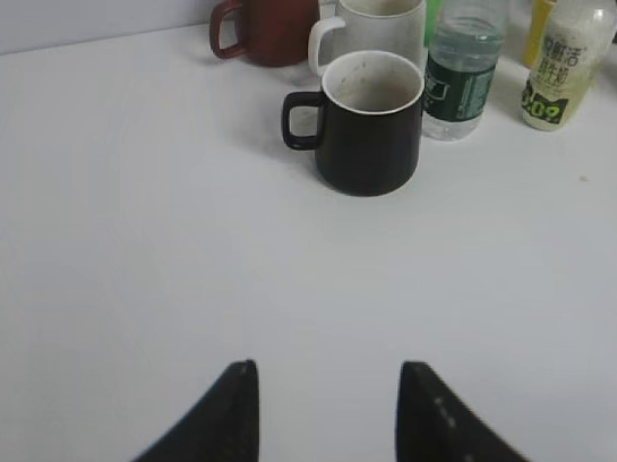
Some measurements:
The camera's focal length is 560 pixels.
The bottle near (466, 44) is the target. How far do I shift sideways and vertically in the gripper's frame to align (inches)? To center the bottle near (466, 44) on the tool axis, the gripper moves 4.6 in to the right and 2.6 in up.
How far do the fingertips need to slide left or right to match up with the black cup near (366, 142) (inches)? 1.4 in to the right, approximately.
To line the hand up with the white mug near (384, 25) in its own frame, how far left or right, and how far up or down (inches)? The gripper should go 2.2 in to the right and 3.2 in up.
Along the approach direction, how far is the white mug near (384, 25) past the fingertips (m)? Still 0.438 m.
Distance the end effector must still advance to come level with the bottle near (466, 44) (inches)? 14.9 in forward.
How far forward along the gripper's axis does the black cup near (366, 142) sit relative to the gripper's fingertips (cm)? Estimated 33.4 cm.
